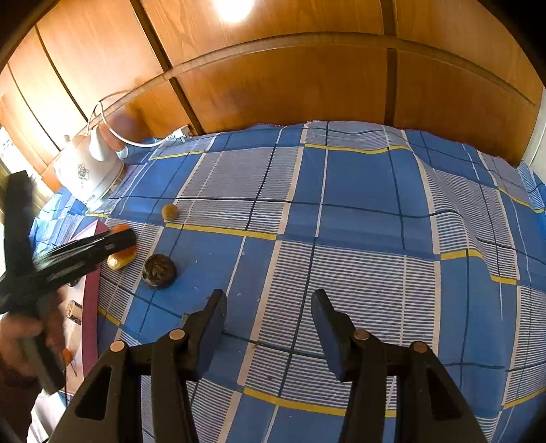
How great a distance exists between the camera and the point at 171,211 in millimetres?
263

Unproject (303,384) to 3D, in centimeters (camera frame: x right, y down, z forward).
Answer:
(2.9, 12.2, 14.2)

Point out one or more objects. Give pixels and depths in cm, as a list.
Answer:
- dark wrinkled fruit [159, 272]: 20.9 cm
- blue checked cloth [358, 191]: 22.7 cm

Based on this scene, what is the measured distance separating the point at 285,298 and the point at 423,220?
172mm

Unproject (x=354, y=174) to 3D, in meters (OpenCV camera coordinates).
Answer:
(0.107, -0.079, 0.240)

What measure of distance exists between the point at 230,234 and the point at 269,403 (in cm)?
18.1

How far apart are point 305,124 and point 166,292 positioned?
330 mm

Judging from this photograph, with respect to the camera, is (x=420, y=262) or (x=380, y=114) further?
(x=380, y=114)

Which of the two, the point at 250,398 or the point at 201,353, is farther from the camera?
the point at 250,398

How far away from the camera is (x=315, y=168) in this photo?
259 mm

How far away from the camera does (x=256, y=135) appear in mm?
325

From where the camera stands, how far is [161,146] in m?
0.417

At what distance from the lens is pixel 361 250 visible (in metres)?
0.191

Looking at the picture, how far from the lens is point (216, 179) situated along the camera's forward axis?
295mm

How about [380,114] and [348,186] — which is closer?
[348,186]

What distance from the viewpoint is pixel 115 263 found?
0.234m

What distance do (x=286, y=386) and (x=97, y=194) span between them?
0.507 m

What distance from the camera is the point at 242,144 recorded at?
32.3 centimetres
